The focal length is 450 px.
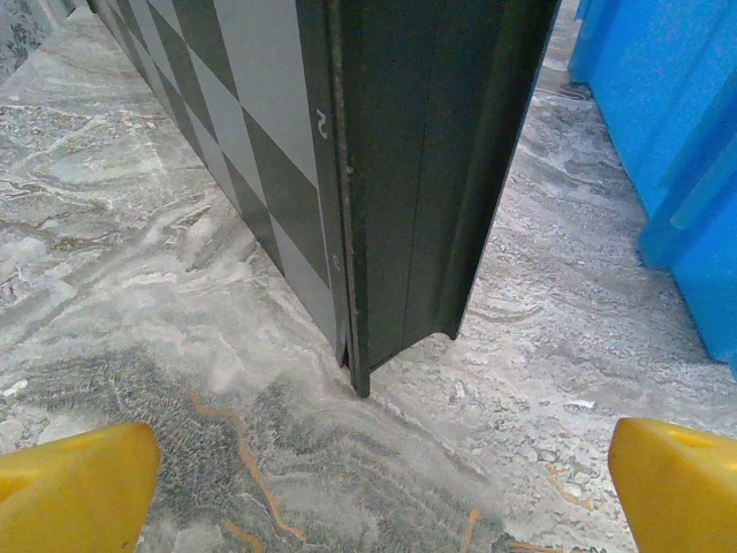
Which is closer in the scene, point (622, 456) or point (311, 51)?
point (311, 51)

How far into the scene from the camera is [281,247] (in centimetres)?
15.8

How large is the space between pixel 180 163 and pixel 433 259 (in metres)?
0.165

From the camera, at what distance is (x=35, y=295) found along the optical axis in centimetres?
18.1

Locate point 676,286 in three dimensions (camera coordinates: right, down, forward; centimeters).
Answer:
(12.2, 0.4, 18.0)

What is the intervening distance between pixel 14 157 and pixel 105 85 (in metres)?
0.071

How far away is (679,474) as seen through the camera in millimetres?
72

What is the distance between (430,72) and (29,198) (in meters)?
0.225

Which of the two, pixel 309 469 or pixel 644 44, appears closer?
pixel 309 469

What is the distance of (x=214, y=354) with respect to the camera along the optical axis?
165 millimetres

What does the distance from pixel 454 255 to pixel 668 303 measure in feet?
0.353

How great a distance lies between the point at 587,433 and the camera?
0.148 m

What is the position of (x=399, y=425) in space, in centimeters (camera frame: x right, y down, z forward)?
(0.8, 4.9, 15.0)

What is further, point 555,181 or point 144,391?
point 555,181

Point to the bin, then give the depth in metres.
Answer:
[668,138], 0.178 metres

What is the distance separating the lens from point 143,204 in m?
0.211

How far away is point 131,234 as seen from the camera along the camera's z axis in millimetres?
200

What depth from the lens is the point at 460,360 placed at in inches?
6.43
